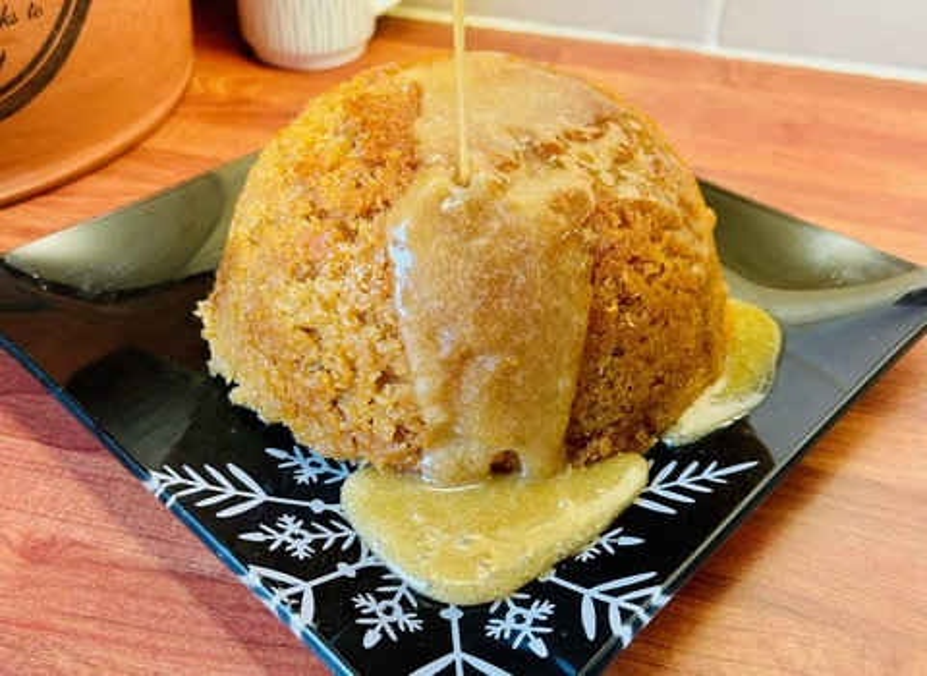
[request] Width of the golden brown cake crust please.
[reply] Around 15.0 centimetres across.
